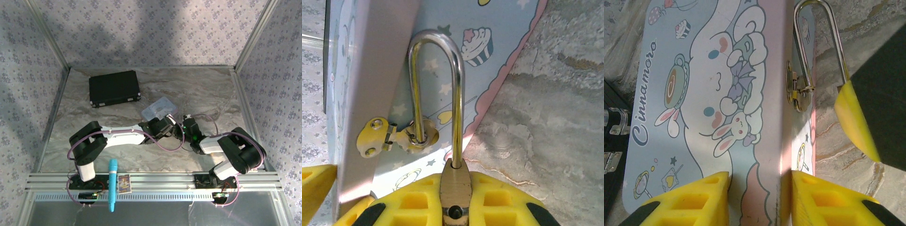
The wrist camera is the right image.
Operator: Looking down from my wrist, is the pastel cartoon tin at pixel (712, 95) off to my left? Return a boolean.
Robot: true
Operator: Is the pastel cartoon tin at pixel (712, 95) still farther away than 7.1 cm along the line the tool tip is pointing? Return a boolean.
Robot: false
